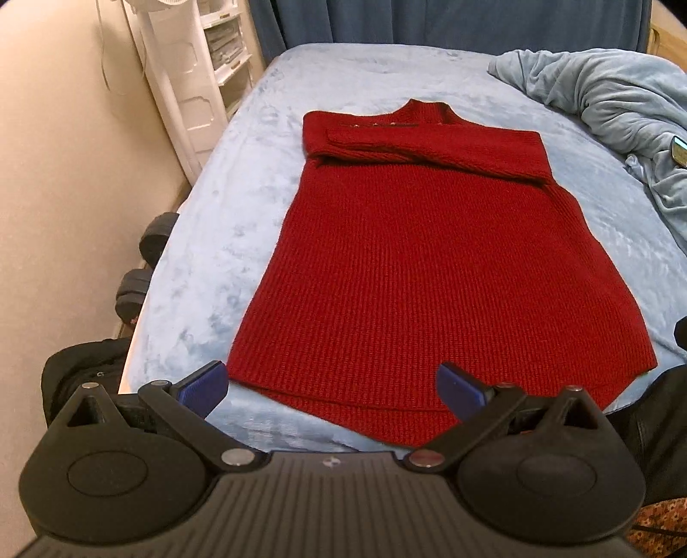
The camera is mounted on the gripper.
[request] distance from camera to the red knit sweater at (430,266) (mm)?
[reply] 355
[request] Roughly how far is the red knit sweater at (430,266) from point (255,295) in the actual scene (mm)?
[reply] 197
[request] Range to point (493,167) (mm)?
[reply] 453
